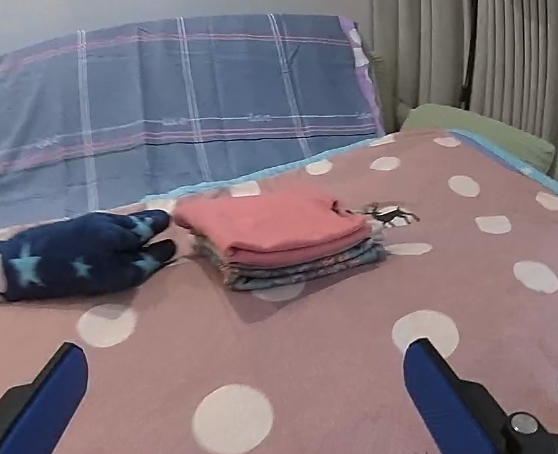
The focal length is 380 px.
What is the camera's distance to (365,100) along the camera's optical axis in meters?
1.25

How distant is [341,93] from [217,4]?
53.1 centimetres

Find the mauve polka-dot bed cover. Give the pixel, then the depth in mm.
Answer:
[316, 347], 360 mm

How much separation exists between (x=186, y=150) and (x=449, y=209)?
67.5cm

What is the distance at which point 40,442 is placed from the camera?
0.224ft

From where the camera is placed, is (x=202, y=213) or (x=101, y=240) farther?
(x=202, y=213)

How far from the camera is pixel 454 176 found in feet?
2.50

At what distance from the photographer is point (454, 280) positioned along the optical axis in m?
0.43

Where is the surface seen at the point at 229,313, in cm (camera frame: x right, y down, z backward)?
(-5.3, 9.3, -40.4)

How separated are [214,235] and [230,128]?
0.68 metres

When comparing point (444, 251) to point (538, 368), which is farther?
point (444, 251)

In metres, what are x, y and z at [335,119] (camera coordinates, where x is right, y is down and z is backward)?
(0.182, -0.342, -1.191)

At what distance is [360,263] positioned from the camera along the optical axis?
18.77 inches

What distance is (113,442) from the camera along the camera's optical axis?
0.26m

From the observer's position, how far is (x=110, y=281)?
1.368ft

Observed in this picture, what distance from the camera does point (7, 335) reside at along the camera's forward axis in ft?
1.16

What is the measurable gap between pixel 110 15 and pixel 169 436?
1.23m

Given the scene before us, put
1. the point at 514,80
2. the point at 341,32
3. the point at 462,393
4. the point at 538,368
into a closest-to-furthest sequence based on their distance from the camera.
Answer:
the point at 462,393 < the point at 538,368 < the point at 514,80 < the point at 341,32
